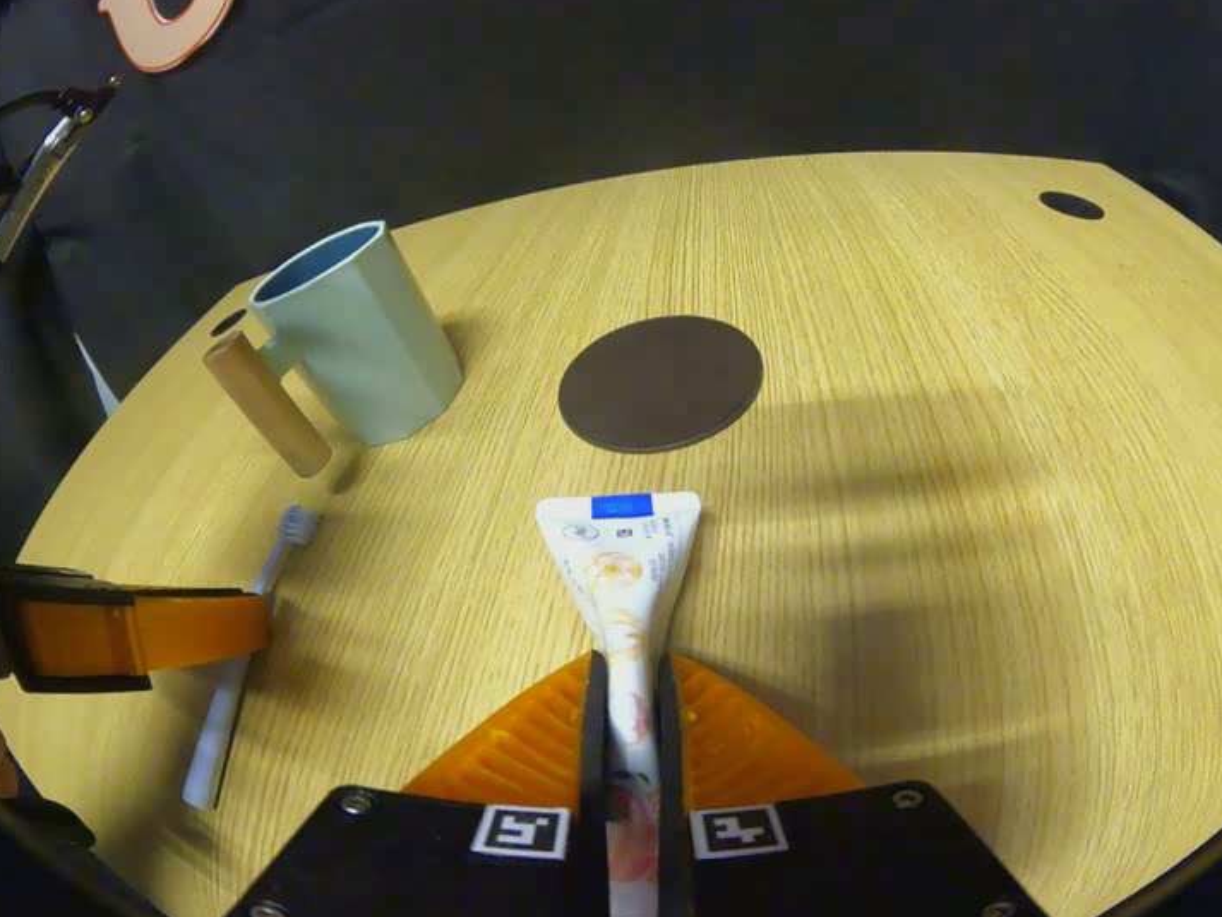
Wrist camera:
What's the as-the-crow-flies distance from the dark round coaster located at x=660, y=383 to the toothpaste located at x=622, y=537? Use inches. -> 3 in.
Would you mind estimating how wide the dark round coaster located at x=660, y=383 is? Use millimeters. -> 85 mm.
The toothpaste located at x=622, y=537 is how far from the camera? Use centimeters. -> 15 cm.
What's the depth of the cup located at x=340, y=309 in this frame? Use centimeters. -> 19 cm.
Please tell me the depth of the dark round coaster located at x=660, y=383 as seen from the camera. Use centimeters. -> 22 cm.
